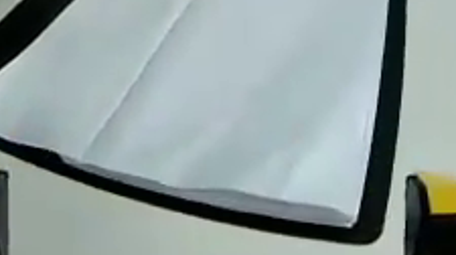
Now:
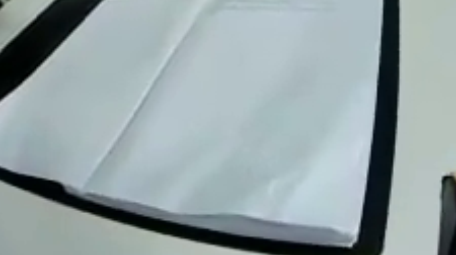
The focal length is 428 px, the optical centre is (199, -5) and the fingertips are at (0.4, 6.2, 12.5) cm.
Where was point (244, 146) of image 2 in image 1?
[244, 121]
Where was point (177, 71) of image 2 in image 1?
[179, 41]
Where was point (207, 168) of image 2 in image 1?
[207, 142]
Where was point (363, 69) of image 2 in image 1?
[368, 45]
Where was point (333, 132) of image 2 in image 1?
[335, 109]
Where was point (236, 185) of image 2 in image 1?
[235, 160]
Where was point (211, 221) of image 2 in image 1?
[210, 196]
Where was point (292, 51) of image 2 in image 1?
[297, 23]
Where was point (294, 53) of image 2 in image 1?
[299, 26]
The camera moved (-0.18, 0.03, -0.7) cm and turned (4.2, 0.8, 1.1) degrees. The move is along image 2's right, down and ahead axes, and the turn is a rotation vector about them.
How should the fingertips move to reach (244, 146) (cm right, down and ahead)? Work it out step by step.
Match in image 1: (244, 121)
Lens distortion: small
With the camera's turn undone = (244, 121) rotated by (-4.2, -0.8, -1.1) degrees = (242, 155)
Parallax in y = 155 − 146 = 9 px, too small to triangulate
Depth by eye ≈ 27.4 cm
Right of the camera ≈ 3.0 cm
Down from the camera ≈ 10.2 cm
From the fingertips = (right, down, depth) − fingertips = (3.0, 10.2, 27.4) − (0.4, 6.2, 12.5) = (2.6, 4.0, 14.9) cm
Between the fingers? no
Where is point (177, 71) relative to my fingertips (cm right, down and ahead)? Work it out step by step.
Match in image 1: (179, 41)
Lens distortion: small
With the camera's turn undone = (179, 41) rotated by (-4.2, -0.8, -1.1) degrees = (174, 74)
Parallax in x = 174 − 177 = -3 px, too small to triangulate
Depth by eye ≈ 37.6 cm
Right of the camera = (x − centre x) × depth / focal length = (177 − 199) × 37.6 / 428 = -1.9 cm
Down from the camera = (y − centre y) × depth / focal length = (71 − (-5)) × 37.6 / 428 = 6.7 cm
From the fingertips = (right, down, depth) − fingertips = (-1.9, 6.7, 37.6) − (0.4, 6.2, 12.5) = (-2.3, 0.5, 25.1) cm
Between the fingers? no
